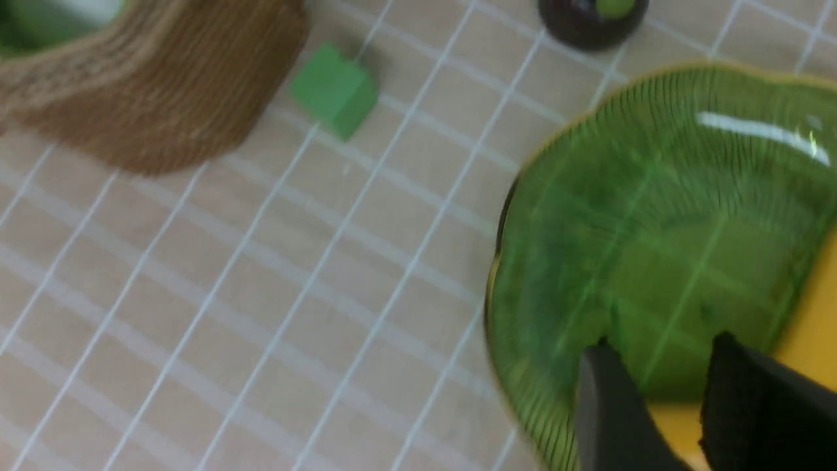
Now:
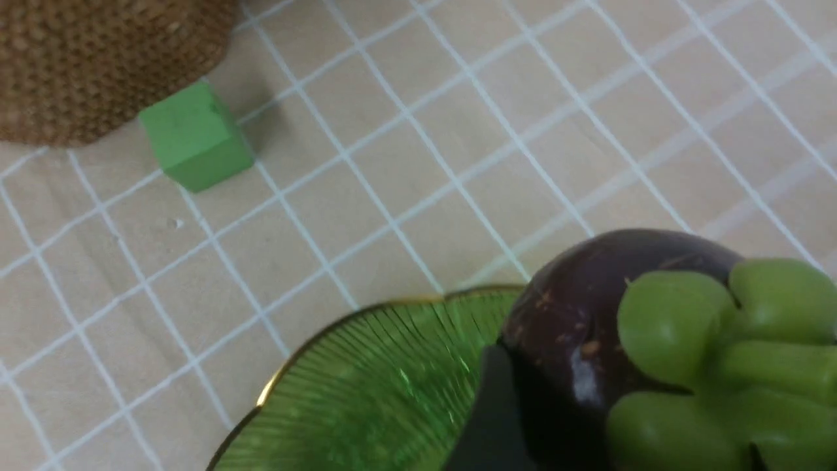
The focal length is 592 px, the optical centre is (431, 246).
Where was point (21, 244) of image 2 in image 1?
[228, 243]
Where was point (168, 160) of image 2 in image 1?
[328, 114]
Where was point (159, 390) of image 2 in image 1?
[400, 293]
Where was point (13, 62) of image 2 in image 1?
[198, 81]
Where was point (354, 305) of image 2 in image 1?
[515, 164]
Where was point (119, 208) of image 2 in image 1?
[292, 180]
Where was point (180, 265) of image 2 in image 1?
[364, 199]
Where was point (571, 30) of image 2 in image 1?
out of view
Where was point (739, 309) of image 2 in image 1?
out of view
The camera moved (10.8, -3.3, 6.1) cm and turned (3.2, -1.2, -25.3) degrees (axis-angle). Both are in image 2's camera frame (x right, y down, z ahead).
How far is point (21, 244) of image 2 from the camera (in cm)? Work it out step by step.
Same point in image 1: (228, 243)
Lens distortion: small
Without the rotation = (228, 243) rotated by (-3.2, 1.2, 25.3) degrees = (255, 192)
Shift in x = 255 - 21 = 234 px
Pixels from centre = 255 - 431 = -176 px
Depth = (focal length * move right - pixels from centre * move ahead) / shift = (592 * 10.8 - (-176) * 6.1) / 234 = (6393.6 - (-1073.6)) / 234 = 7467.2 / 234 = 31.9 cm
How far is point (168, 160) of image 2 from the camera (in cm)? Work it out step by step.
Same point in image 1: (328, 114)
Lens distortion: small
Without the rotation = (328, 114) rotated by (-3.2, 1.2, 25.3) degrees = (400, 119)
Shift in x = 400 - 168 = 232 px
Pixels from centre = 400 - 431 = -31 px
Depth = (focal length * move right - pixels from centre * move ahead) / shift = (592 * 10.8 - (-31) * 6.1) / 232 = (6393.6 - (-189.1)) / 232 = 6582.7 / 232 = 28.4 cm
